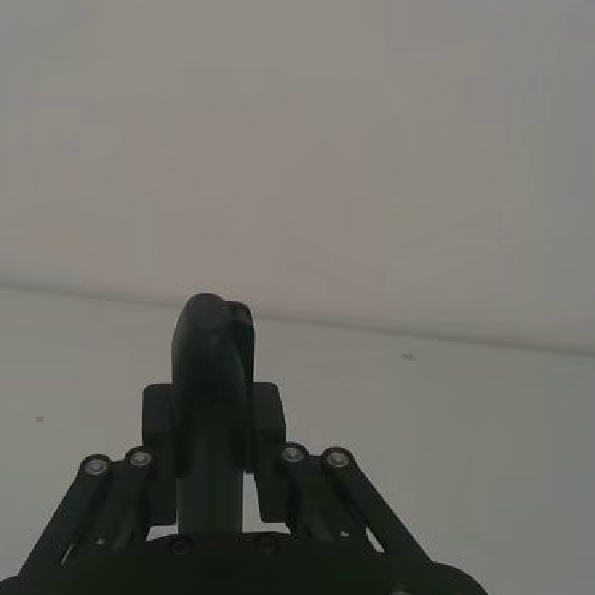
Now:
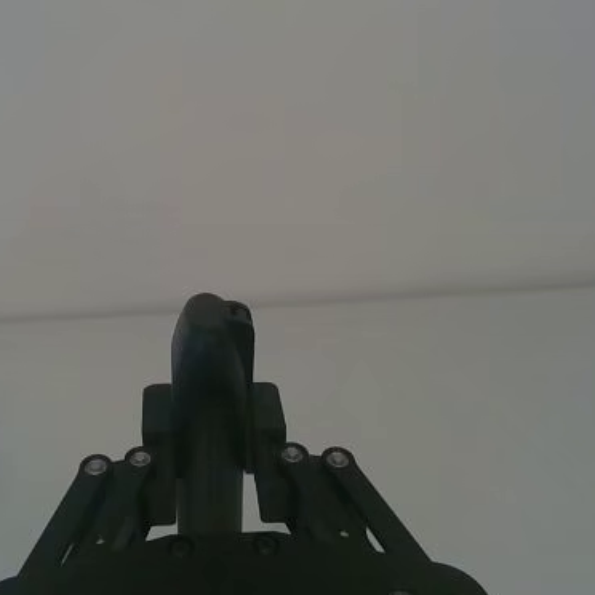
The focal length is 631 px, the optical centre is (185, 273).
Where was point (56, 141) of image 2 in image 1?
out of view
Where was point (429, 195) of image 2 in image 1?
[265, 217]
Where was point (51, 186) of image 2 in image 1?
out of view
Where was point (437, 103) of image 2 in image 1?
[292, 131]
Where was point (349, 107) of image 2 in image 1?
[213, 113]
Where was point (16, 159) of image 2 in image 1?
out of view
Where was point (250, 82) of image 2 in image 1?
[125, 60]
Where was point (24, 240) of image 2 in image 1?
out of view
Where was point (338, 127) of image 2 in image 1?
[198, 128]
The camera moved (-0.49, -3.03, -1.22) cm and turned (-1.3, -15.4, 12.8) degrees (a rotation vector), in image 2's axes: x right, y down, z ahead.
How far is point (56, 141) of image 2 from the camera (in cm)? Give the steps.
Same point in image 1: out of view, so can't triangulate
Depth ≈ 65.7 cm
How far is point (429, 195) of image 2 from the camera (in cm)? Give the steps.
Same point in image 1: (265, 217)
Lens distortion: small
Without the rotation = (265, 217) rotated by (1.3, 15.4, -12.8) degrees = (429, 161)
Shift in y = 161 - 195 = -34 px
Pixels from centre = 161 - 273 = -112 px
Depth = (focal length * move down - pixels from centre * move ahead) / shift = (631 * (-3.03) - (-112) * (-1.22)) / (-34) = (-1911.93 - 136.64) / (-34) = -2048.57 / (-34) = 60.3 cm
